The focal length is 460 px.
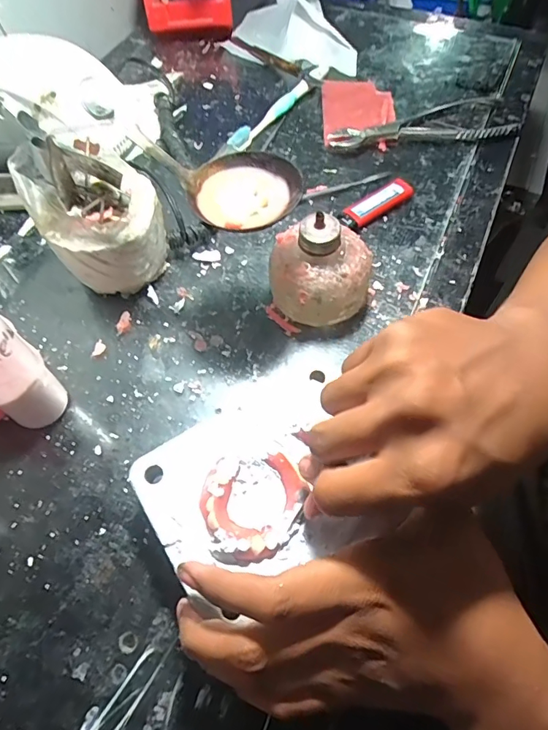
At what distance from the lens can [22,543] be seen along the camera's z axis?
11.18 inches

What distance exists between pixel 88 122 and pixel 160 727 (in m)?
0.46

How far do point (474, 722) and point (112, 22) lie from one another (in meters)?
0.78

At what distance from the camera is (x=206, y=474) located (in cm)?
26.3

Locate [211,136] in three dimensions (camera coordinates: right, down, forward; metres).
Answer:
(-0.066, -0.239, 0.479)

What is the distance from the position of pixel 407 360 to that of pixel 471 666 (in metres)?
0.14

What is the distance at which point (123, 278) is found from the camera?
0.35 metres

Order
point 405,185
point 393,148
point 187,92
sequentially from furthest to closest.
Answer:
point 187,92 → point 393,148 → point 405,185

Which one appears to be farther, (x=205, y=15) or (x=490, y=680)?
(x=205, y=15)

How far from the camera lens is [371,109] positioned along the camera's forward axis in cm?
49.1

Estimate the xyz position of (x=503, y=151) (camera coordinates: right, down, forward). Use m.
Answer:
(0.229, -0.213, 0.457)

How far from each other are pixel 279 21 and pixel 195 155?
24.0 centimetres

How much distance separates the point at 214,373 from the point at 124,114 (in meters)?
0.30

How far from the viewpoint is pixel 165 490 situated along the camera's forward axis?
0.847ft

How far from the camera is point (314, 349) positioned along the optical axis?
0.34 meters

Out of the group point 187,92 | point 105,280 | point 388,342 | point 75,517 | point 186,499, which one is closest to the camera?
point 388,342

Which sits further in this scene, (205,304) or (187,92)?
(187,92)

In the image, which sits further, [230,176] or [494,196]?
[494,196]

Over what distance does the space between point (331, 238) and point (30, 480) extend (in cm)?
25.9

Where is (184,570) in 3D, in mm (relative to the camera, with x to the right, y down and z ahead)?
(-42, 98, 218)

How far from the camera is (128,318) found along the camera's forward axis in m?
0.36

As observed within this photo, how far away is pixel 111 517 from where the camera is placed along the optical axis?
292mm

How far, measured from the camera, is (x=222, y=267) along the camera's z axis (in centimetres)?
39.1
